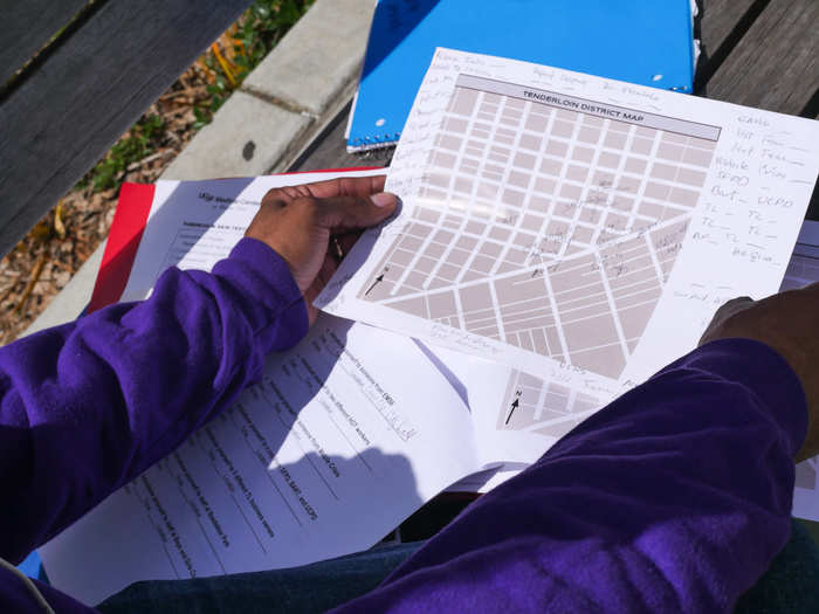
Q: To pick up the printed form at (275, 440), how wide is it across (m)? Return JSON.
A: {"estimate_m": 0.246}
